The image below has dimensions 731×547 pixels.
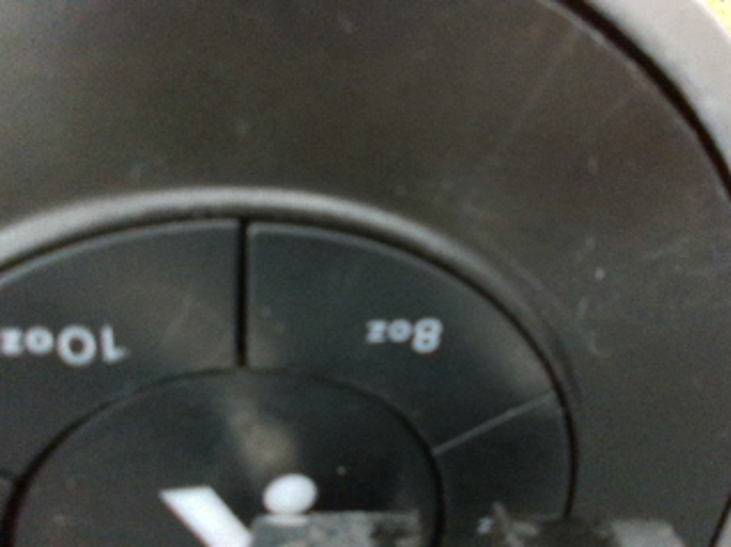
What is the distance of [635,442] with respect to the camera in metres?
0.07

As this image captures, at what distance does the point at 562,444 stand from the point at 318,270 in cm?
3.1

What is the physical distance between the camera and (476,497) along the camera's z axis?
6.9 centimetres

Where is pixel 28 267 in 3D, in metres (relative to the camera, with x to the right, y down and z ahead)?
(-0.023, 0.000, 0.050)

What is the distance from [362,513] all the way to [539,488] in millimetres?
18

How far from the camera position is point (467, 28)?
4.8cm

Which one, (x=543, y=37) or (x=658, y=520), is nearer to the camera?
(x=543, y=37)

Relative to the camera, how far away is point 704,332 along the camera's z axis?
6.5 centimetres

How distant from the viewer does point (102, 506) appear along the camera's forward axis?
0.06m

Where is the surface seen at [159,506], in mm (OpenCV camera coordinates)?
(-18, 20, 62)

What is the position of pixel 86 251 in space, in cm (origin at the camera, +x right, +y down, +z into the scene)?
(-2.0, -0.2, 5.0)

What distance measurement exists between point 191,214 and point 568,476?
0.04 m

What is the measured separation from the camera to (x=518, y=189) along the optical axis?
55 millimetres

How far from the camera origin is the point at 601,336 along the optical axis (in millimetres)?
63

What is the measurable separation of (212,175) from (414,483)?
3.5 cm

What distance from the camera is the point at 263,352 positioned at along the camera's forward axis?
0.06 m

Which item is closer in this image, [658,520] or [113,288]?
[113,288]

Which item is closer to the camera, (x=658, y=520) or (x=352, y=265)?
(x=352, y=265)

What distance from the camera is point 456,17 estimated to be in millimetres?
48
